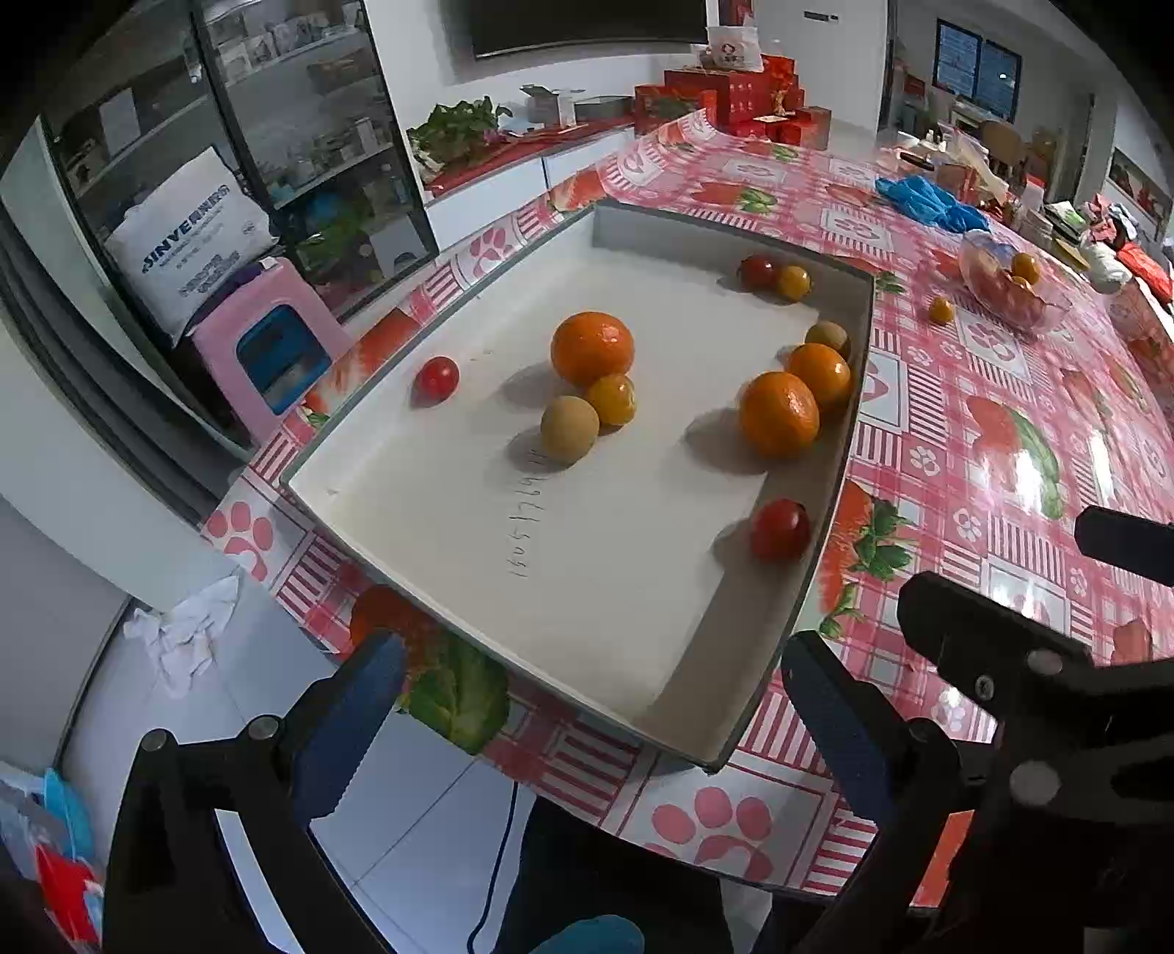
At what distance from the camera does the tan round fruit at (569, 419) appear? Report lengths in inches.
~7.3 inches
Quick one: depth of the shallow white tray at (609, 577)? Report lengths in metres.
~0.173 metres
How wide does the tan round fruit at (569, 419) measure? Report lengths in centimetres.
~2.5 centimetres
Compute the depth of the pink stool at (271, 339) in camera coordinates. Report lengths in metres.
~0.785 metres
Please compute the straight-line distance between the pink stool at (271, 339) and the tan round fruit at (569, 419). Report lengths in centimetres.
~98.8 centimetres
